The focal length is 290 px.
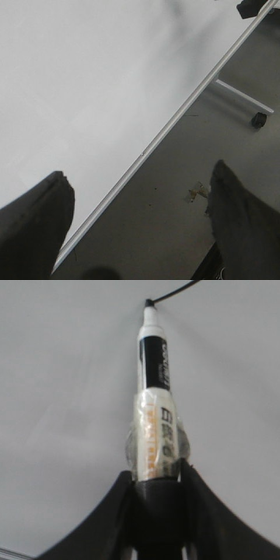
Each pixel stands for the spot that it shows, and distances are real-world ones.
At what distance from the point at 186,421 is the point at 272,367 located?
7.0 cm

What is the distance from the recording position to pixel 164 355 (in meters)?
0.137

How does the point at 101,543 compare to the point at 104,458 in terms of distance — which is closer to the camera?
the point at 101,543

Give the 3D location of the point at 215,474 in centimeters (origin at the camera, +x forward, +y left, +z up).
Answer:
(22.0, -5.8, -4.2)

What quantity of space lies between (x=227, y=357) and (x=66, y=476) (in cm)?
15.1

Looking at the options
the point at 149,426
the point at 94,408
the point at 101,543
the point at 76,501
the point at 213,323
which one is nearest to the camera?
the point at 101,543

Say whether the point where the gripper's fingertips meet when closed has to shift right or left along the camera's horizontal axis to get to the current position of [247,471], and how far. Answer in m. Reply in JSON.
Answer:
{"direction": "right", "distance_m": 0.074}

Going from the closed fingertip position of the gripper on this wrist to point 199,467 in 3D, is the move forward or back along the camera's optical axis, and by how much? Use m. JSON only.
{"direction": "forward", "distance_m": 0.102}

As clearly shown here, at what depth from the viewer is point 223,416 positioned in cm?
20.6

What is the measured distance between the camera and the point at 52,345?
198mm

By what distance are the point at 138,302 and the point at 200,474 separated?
0.131m

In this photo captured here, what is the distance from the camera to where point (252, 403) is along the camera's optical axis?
0.664 feet

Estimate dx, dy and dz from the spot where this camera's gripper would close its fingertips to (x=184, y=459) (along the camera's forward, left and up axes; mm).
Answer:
(3, -10, 13)

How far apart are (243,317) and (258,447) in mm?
95

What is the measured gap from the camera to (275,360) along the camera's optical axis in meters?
0.191

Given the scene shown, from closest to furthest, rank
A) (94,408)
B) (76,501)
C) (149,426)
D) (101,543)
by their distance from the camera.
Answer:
(101,543), (149,426), (94,408), (76,501)

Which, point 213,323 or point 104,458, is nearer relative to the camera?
point 213,323

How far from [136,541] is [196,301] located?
0.158m

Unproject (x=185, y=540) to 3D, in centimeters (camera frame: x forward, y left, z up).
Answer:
(6.8, -1.1, -2.8)

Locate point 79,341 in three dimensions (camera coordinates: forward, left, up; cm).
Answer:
(19.3, 4.0, 5.2)

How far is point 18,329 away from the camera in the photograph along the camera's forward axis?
19.8 centimetres

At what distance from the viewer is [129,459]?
119mm

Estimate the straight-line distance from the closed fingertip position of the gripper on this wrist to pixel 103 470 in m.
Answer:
0.115

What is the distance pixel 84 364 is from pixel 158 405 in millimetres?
96

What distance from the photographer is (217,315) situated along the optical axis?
0.183 meters

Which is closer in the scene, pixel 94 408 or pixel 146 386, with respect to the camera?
pixel 146 386

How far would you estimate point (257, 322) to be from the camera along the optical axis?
0.183 m
